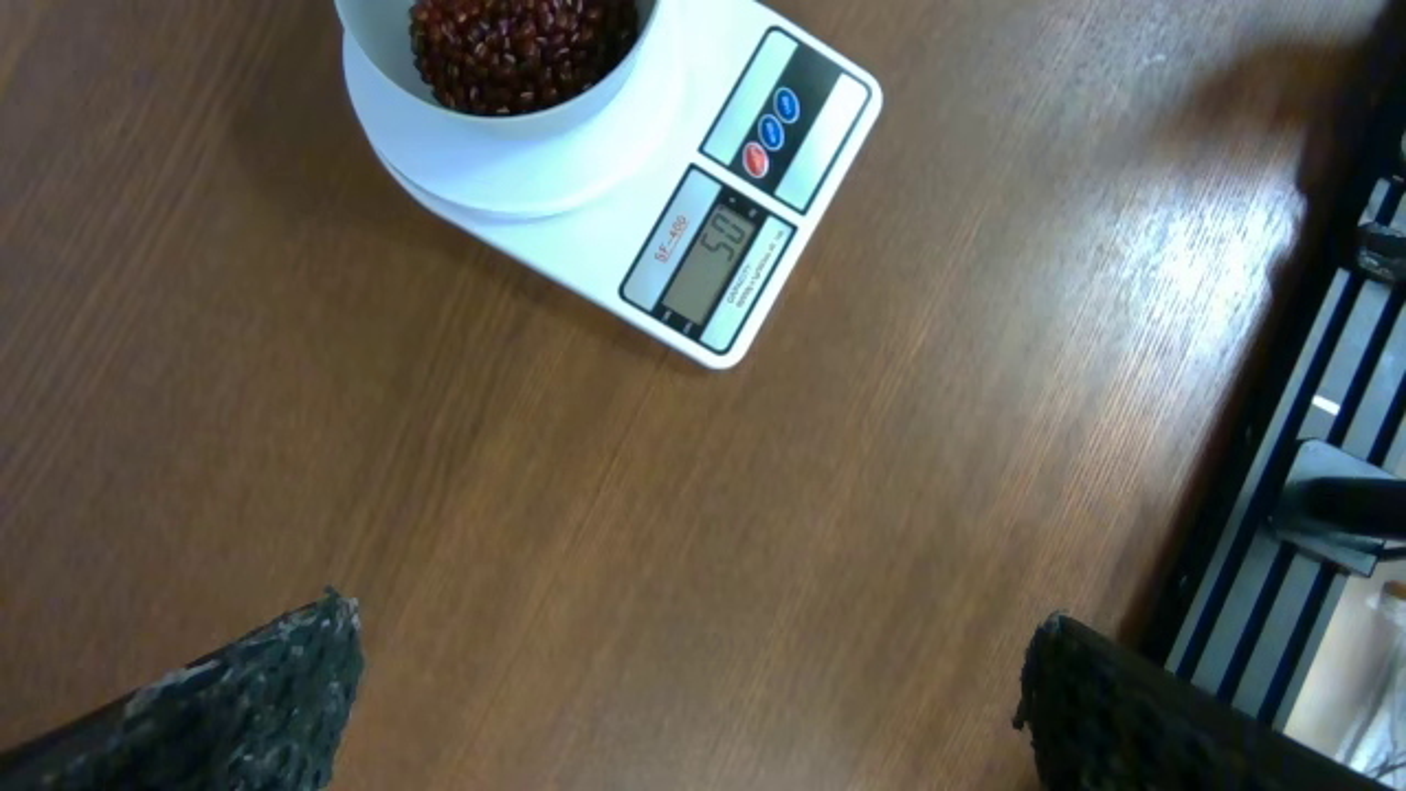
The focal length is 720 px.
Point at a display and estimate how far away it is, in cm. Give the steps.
Position in the image: (726, 238)
Endpoints: (680, 315), (737, 217)
Size in the image = √((737 − 680)² + (315 − 217)²) = 113 px
True size ≈ 5.1 cm
Depth = focal length × true size ÷ size in the image = 720 × 5.1 ÷ 113 = 32.5 cm
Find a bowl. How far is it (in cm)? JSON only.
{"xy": [387, 53], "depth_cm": 27.0}
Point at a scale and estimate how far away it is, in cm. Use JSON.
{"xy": [655, 205], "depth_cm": 31.4}
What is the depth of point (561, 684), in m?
0.32
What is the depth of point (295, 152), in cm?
33.5
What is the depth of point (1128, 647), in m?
0.33
